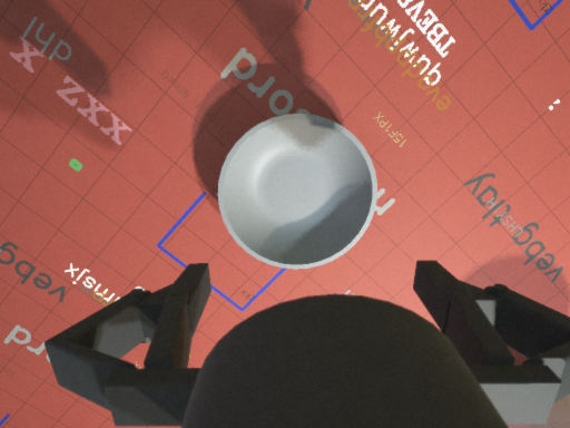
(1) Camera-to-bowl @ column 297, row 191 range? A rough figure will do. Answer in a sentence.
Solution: The estimated depth of the bowl @ column 297, row 191 from the camera is 211 mm.
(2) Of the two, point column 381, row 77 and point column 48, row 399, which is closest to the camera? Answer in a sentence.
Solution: Between point column 381, row 77 and point column 48, row 399, the one closer to the camera is point column 381, row 77.
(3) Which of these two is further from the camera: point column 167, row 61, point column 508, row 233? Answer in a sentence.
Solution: Given point column 167, row 61 and point column 508, row 233, the farther one from the lens is point column 508, row 233.
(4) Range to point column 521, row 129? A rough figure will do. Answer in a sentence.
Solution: The camera sees point column 521, row 129 at a depth of 206 mm.
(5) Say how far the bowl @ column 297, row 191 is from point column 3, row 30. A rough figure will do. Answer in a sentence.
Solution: In the real scene, the bowl @ column 297, row 191 and point column 3, row 30 are separated by 195 mm, point to point.
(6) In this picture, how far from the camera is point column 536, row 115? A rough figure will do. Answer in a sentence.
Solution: Point column 536, row 115 is at a depth of 204 mm.
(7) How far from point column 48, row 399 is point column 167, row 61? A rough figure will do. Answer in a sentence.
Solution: Point column 48, row 399 lies at a distance from point column 167, row 61 of about 286 mm.
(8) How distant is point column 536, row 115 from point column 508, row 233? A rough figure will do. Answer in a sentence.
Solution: The estimated distance from point column 536, row 115 to point column 508, row 233 is 81 mm.
